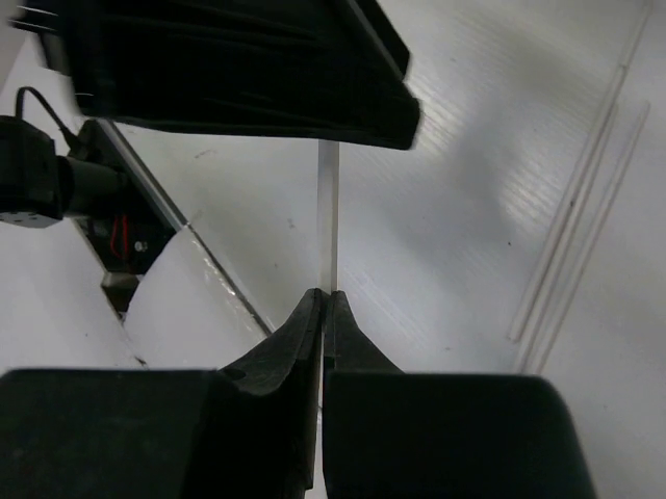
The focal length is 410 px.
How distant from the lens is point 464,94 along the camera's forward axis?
11.40 inches

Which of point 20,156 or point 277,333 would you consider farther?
point 20,156

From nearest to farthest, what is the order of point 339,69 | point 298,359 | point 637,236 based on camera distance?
point 298,359
point 339,69
point 637,236

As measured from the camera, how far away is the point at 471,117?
0.29 metres

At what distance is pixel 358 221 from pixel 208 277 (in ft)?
0.55

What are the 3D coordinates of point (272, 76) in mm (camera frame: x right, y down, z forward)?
(-18, -43, 104)

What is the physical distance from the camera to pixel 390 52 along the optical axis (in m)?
0.15

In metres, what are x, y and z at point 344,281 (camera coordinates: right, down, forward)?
(0.002, 0.028, 0.331)

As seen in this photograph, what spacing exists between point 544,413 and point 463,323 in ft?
0.88

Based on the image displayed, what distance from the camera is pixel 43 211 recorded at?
0.36m

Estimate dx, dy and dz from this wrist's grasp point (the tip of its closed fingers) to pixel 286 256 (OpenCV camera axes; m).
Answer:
(-0.043, -0.011, 0.208)

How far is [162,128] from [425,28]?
265 millimetres

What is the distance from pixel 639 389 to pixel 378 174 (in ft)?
0.72

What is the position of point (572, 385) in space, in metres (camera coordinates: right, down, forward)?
(0.146, 0.088, 0.256)

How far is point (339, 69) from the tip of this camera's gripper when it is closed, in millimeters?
79

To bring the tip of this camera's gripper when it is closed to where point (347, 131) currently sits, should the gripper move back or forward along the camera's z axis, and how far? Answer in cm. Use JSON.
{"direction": "back", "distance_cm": 3.7}

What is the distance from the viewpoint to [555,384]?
0.855 feet

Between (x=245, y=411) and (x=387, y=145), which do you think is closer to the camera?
(x=245, y=411)

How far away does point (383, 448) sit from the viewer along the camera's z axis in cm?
3.0

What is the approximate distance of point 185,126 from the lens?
4.00 inches

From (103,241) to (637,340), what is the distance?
1.669 ft

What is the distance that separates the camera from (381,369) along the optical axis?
0.08m

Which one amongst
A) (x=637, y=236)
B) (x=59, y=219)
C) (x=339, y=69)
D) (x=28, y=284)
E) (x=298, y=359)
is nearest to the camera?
(x=298, y=359)

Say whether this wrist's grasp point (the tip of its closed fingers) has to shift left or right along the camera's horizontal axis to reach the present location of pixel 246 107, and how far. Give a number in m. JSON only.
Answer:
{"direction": "left", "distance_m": 0.019}

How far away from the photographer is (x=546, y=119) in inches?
10.43

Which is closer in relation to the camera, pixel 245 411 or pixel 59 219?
pixel 245 411

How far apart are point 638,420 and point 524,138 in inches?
7.34
